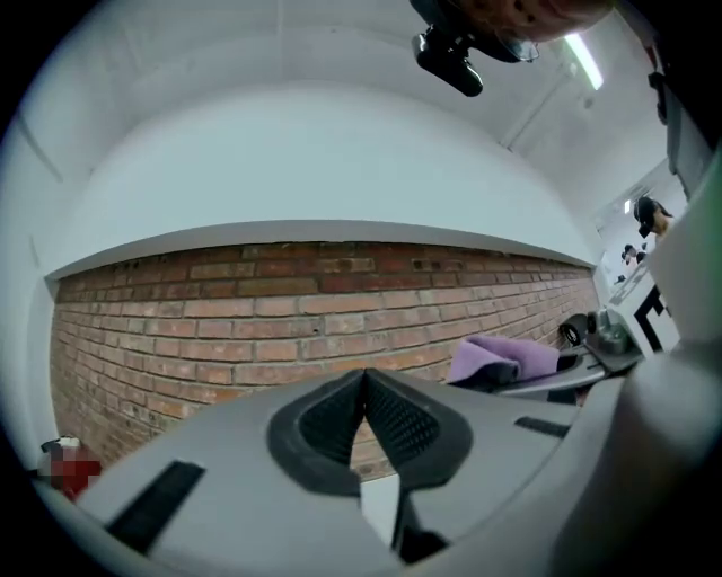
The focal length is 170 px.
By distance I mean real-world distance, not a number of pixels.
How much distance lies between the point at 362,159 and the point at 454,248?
47.1 cm

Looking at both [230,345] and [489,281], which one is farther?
[489,281]

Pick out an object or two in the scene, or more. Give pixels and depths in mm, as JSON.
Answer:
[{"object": "brick wall", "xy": [225, 316], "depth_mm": 384}]

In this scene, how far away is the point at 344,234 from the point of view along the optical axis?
1.469 feet

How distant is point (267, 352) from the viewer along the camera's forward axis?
1.252ft

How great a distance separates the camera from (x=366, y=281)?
49.7 centimetres

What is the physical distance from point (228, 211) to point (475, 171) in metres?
1.030

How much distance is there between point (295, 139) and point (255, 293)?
554 millimetres

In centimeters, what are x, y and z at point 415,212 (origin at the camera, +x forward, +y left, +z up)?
(44.2, -15.1, 21.1)

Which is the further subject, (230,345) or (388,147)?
(388,147)

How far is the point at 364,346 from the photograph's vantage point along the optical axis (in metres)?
0.434

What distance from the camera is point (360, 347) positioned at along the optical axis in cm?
43.2

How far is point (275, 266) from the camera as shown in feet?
1.499

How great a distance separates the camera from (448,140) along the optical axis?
28.81 inches

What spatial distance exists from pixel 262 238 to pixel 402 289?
427mm

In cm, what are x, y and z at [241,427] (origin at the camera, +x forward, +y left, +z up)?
(4.1, 4.1, -4.8)

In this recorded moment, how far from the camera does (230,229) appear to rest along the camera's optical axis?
0.344 metres

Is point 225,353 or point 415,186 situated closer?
point 225,353
